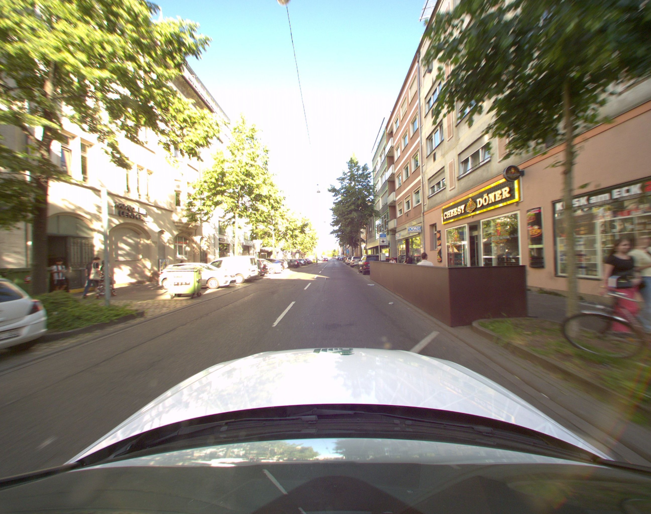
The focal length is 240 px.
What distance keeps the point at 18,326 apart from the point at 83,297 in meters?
2.82

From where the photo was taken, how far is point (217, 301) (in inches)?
365

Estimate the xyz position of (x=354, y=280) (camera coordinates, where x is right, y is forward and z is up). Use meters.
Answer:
(1.53, 15.26, -1.56)

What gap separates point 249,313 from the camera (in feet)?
22.1

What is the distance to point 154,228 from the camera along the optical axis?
17031 millimetres

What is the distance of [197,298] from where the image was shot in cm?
1029

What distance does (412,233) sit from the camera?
20056 millimetres

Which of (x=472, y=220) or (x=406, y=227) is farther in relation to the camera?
(x=406, y=227)

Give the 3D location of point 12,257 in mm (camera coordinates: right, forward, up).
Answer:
(-12301, 9442, -85)

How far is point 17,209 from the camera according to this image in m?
5.95

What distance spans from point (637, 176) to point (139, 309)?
13104 millimetres

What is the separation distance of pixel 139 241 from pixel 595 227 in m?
21.8

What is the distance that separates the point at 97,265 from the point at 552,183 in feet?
58.8

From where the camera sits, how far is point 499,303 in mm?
5217

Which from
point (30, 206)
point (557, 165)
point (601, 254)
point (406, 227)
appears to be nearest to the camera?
point (557, 165)

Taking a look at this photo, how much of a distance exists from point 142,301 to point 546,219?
1469 cm

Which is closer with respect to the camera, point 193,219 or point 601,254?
point 601,254

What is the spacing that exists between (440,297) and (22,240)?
15474 millimetres

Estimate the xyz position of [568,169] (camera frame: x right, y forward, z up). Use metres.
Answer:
(3.54, 3.61, 1.26)

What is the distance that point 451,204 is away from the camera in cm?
1351

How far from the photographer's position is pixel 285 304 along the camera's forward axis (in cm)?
770

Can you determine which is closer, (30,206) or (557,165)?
(557,165)

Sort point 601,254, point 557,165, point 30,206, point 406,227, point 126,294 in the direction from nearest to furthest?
point 557,165 → point 601,254 → point 30,206 → point 126,294 → point 406,227
